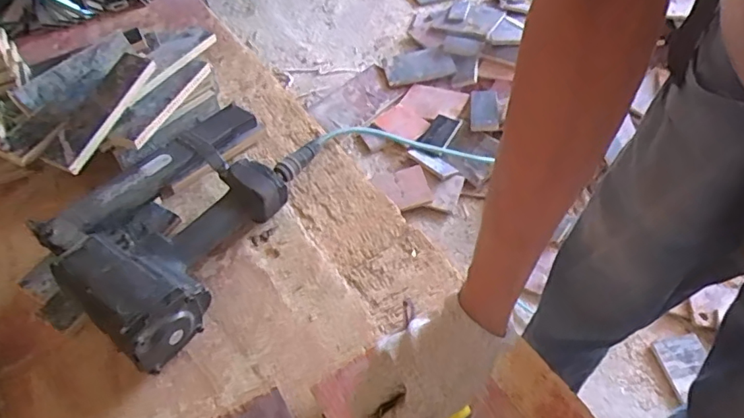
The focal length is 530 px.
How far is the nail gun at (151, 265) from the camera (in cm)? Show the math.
Opposite edges: (110, 338), (313, 144)
True size ≈ 32.8 cm
Size in pixels = √((313 - 110)² + (338 - 144)²) = 281 px
Distance = focal length · true size / size in pixels = 530 · 32.8 / 281 = 61.9 cm
